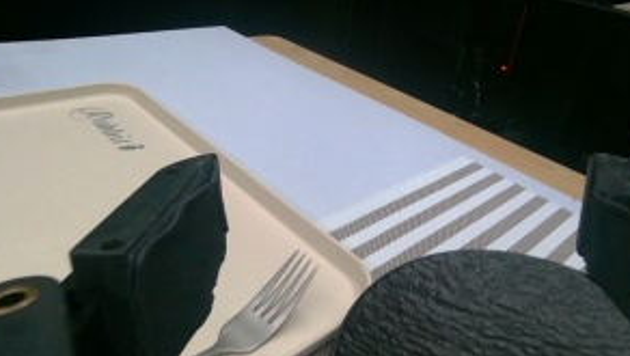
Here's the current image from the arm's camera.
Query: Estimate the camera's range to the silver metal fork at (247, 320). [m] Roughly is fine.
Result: About 0.26 meters
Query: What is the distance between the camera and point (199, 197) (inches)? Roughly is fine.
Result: About 3 inches
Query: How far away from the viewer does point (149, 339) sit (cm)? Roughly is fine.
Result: About 7 centimeters
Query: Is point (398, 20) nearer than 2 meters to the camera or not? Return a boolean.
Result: True
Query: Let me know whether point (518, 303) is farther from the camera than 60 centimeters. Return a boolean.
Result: False
